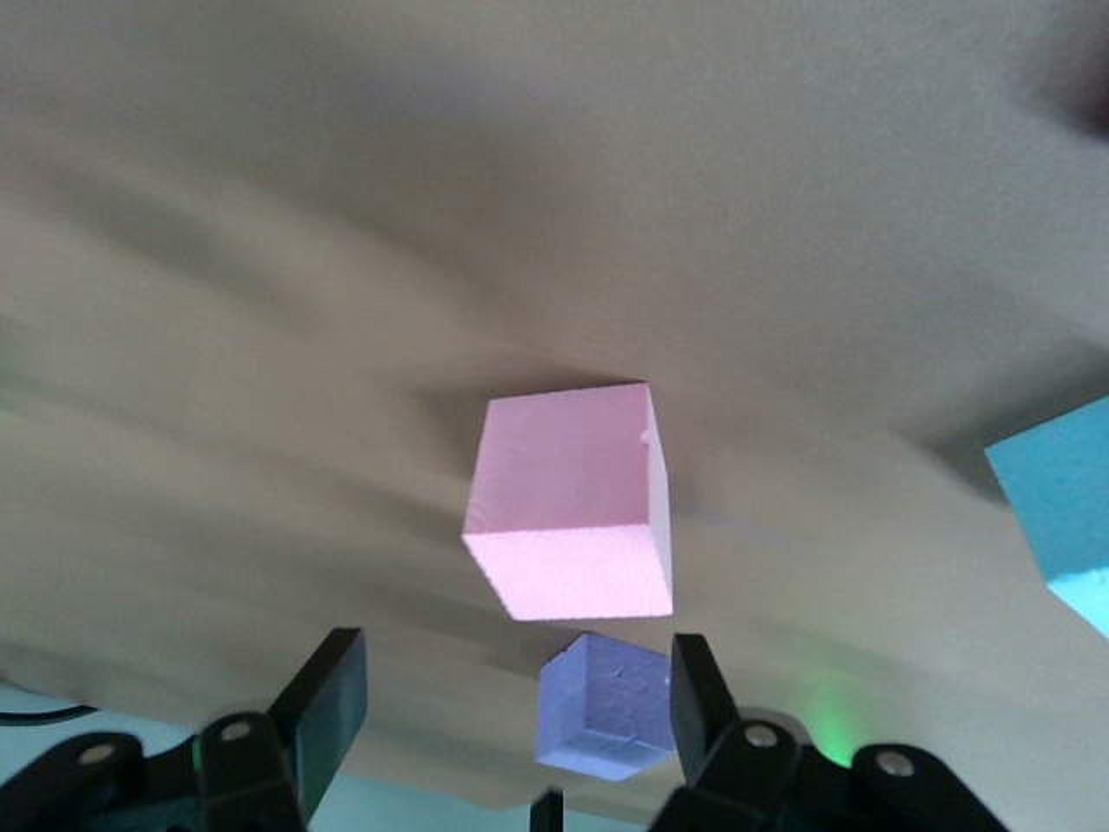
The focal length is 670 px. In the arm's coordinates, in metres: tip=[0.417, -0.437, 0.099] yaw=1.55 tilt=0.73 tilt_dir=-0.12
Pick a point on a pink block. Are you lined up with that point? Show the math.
Pink block: at (572, 529)
Spot straight below the gripper: (553, 371)
Offset right in the image ≈ 0.010 m
Offset up in the image ≈ -0.010 m
Image right, in the arm's axes = (cos(yaw), sin(yaw)) = (cos(1.55), sin(1.55)) = (0.021, 1.000)
Image up, in the arm's axes = (-sin(yaw), cos(yaw)) = (-1.000, 0.021)
Move = offset right × image right + offset up × image up = 0.010 × (0.021, 1.000) + (-0.010) × (-1.000, 0.021) = (0.010, 0.010) m
Goal = tip + move = (0.417, -0.437) + (0.010, 0.010) = (0.427, -0.427) m
Distance to move = √(0.010² + 0.010²) = 0.014 m
Lined up (within 0.02 m)? 0.014 < 0.02, so yes
